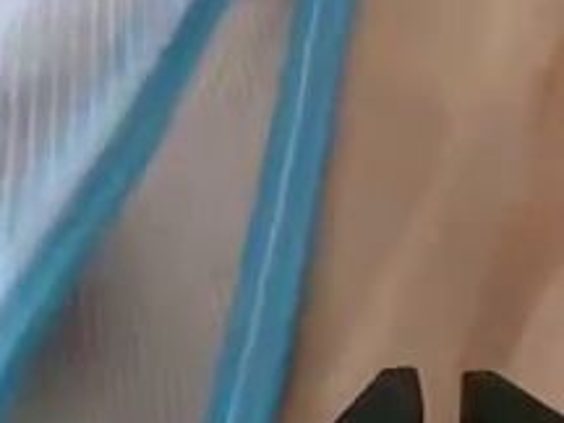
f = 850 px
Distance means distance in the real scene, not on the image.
What distance separates pixel (199, 129) from pixel (518, 419)? Tell me briefly.
Somewhere around 16.3 cm.
What's the z-distance of pixel (317, 24) from the camera? Tell me briefly.
Pixel (317, 24) sits about 24.3 cm away.
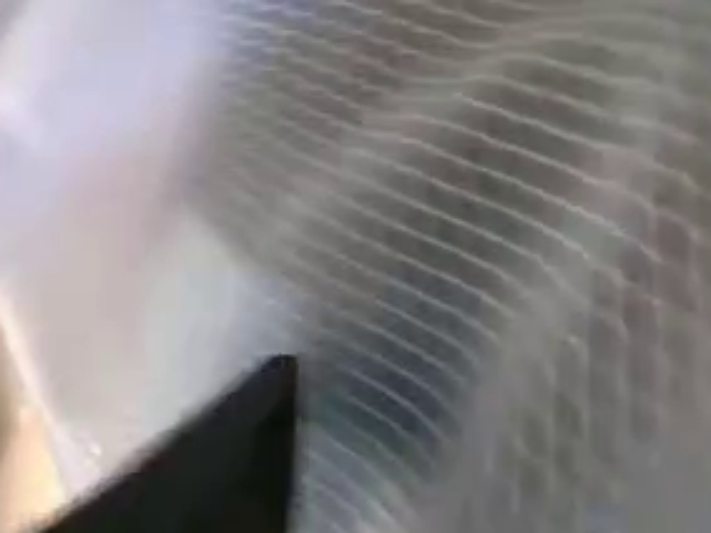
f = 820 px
What distance separates pixel (649, 398) from pixel (636, 232)? Tell me briefly.
Somewhere around 2.5 cm.
What's the z-distance of pixel (694, 292) from the camera? Tell me briefly.
Pixel (694, 292) sits about 11.7 cm away.
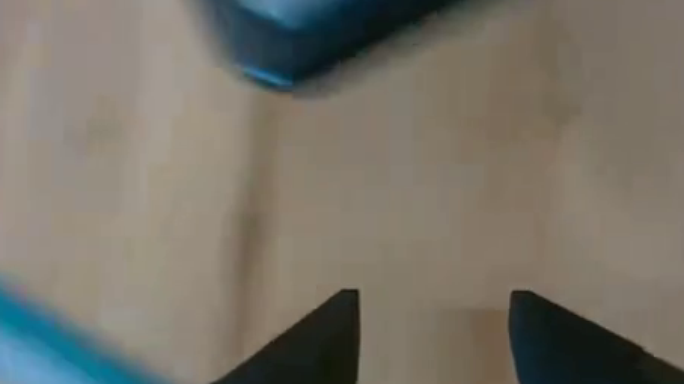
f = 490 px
What distance separates pixel (152, 2) from pixel (246, 321)? Tell me briefly.
Somewhere around 10.4 cm.
What's the z-distance of pixel (67, 238) from the camera? Tell me briefly.
Pixel (67, 238) sits about 15.2 cm away.
